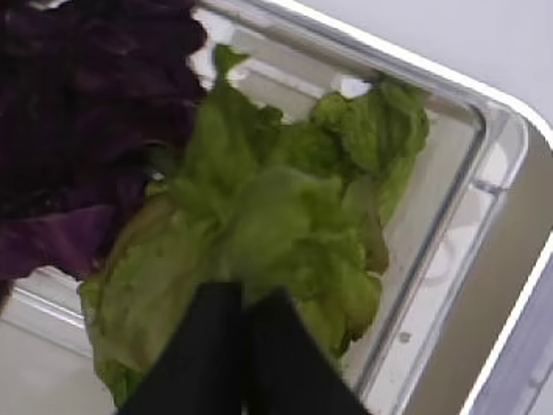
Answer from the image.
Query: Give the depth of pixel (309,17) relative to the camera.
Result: 0.207 m
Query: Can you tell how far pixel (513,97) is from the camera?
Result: 0.219 m
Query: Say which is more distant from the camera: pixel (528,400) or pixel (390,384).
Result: pixel (528,400)
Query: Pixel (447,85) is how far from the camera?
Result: 0.194 m
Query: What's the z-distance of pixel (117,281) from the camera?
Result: 0.221 m
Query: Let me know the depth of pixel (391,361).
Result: 0.204 m
